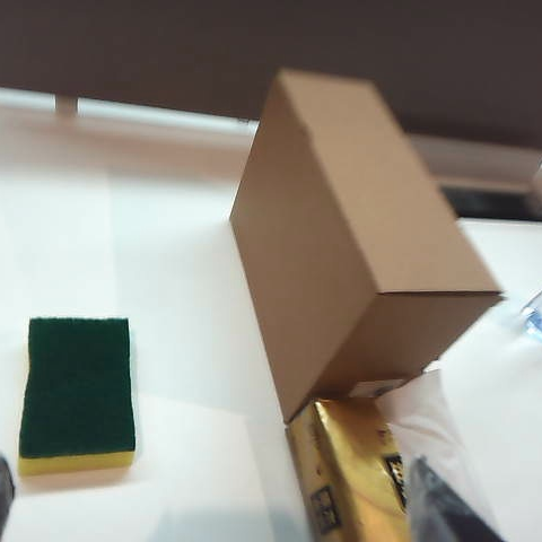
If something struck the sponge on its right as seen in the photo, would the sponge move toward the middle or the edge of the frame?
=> the edge
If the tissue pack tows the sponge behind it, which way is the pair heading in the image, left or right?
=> right
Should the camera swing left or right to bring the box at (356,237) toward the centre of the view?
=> right
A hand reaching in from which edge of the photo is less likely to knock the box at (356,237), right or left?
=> left
